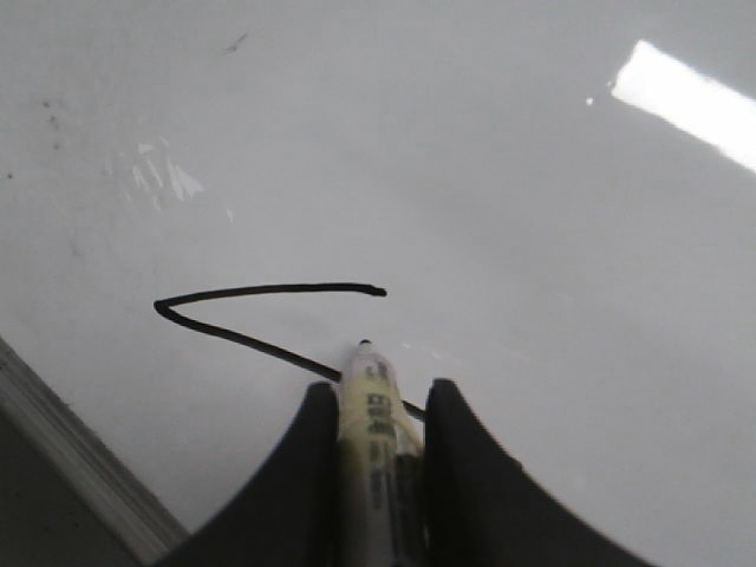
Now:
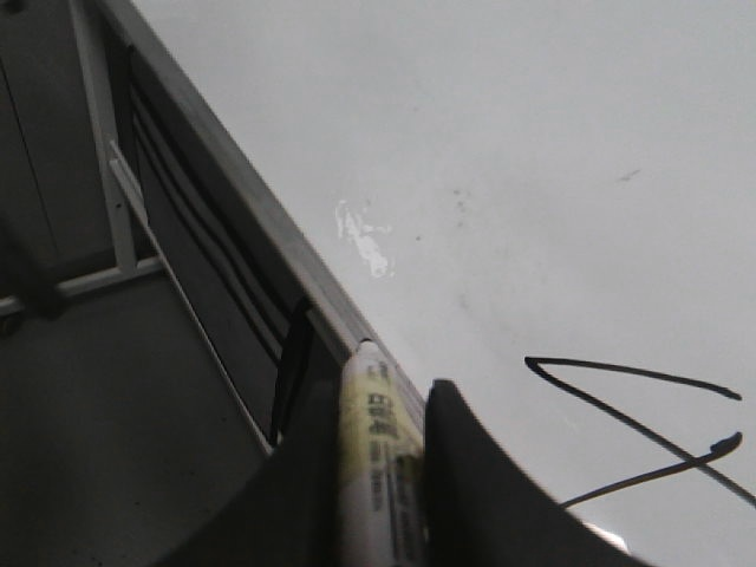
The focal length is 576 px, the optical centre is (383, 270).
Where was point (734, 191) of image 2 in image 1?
[349, 42]
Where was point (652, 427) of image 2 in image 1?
[301, 351]
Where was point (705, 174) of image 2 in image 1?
[317, 26]
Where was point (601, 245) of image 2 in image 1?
[219, 139]
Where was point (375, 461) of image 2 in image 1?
on the gripper
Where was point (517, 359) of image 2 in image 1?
[146, 307]
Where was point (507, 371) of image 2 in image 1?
[136, 325]
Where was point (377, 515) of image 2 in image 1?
on the gripper
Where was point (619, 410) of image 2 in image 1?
[265, 340]
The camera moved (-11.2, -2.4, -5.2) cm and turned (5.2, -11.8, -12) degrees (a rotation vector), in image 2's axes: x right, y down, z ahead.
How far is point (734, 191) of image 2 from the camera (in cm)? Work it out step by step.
In image 1: (349, 42)
Lens distortion: small
With the camera's turn undone = (349, 42) rotated by (-5.2, 11.8, 12) degrees = (509, 107)
Disparity in x = 509 - 734 = -225 px
Pixels from centre = 509 - 383 = 126 px
Depth = (focal length * move right - pixels from centre * move ahead) / disparity = (576 * (-11.2) - 126 * (-5.2)) / (-225) = (-6451.2 - (-655.2)) / (-225) = -5796 / (-225) = 25.8 cm
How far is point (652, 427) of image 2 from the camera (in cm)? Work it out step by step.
In image 1: (301, 351)
Lens distortion: small
With the camera's turn undone = (301, 351) rotated by (-5.2, 11.8, 12) degrees = (398, 397)
Disparity in x = 398 - 652 = -254 px
Pixels from centre = 398 - 383 = 15 px
Depth = (focal length * move right - pixels from centre * move ahead) / disparity = (576 * (-11.2) - 15 * (-5.2)) / (-254) = (-6451.2 - (-78)) / (-254) = -6373.2 / (-254) = 25.1 cm
